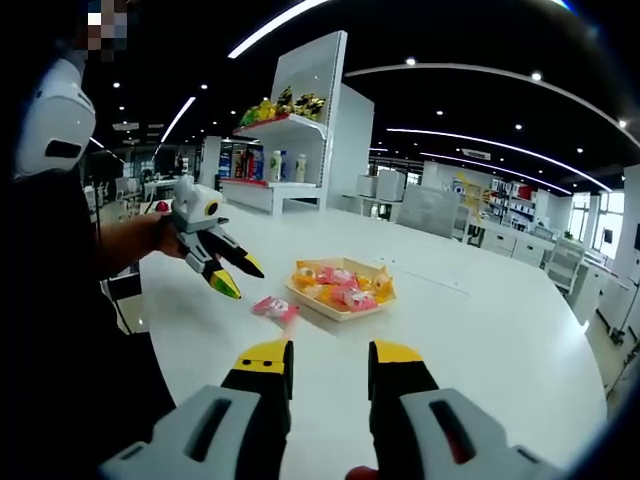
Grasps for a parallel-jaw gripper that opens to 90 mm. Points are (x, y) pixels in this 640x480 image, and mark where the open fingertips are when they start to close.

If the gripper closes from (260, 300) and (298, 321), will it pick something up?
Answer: Yes

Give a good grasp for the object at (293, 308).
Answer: [[251, 304], [294, 325]]

